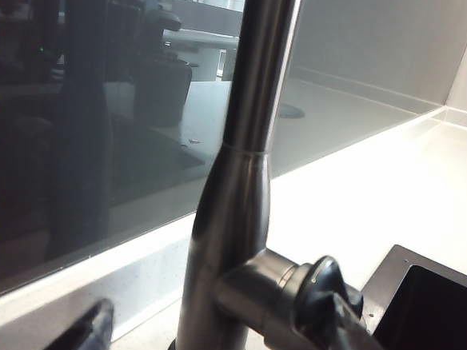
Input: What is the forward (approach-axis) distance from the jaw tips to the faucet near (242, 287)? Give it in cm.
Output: Approx. 6.0 cm.
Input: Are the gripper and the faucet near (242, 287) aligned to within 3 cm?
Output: no
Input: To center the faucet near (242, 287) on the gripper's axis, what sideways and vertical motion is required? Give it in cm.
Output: Right: 0.2 cm, then down: 5.8 cm.
